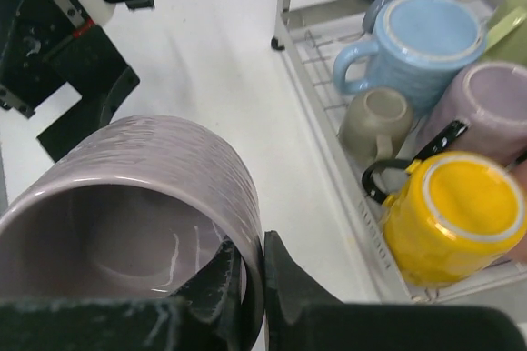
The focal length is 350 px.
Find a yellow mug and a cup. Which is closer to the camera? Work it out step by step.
Yellow mug: at (459, 213), depth ≈ 24.2 cm
Cup: at (376, 125), depth ≈ 32.0 cm
Comparison: 24.2 < 32.0
Closer to the camera: yellow mug
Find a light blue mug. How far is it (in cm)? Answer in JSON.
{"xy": [429, 35], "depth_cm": 32.2}
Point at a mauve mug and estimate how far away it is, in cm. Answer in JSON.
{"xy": [134, 212], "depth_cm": 17.5}
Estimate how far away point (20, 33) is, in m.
0.250
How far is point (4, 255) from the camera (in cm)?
11.1
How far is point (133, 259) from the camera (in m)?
0.174
